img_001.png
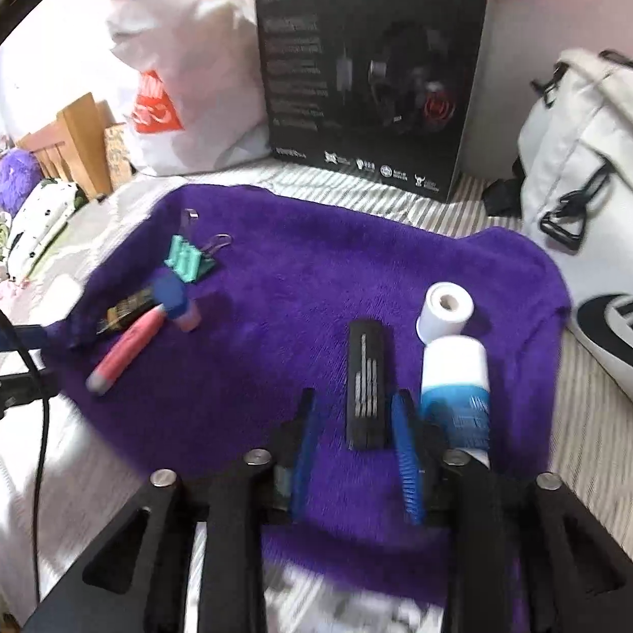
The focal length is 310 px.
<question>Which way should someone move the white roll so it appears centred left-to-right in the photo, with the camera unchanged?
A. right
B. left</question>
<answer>B</answer>
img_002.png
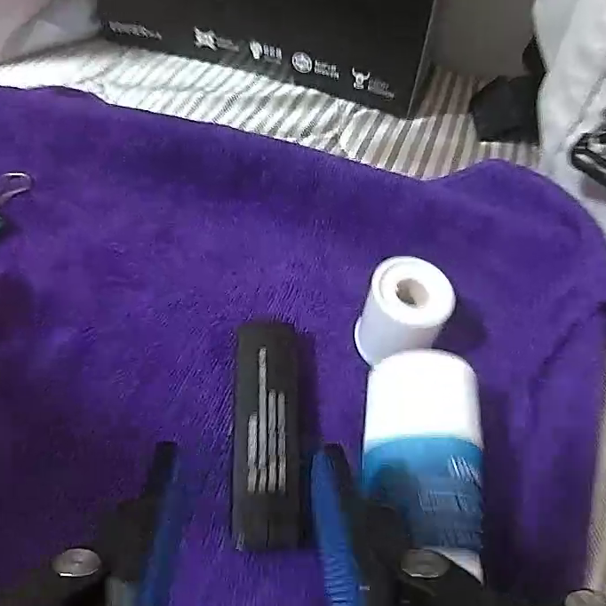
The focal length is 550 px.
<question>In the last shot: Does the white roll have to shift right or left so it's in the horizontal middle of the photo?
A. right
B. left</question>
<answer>B</answer>
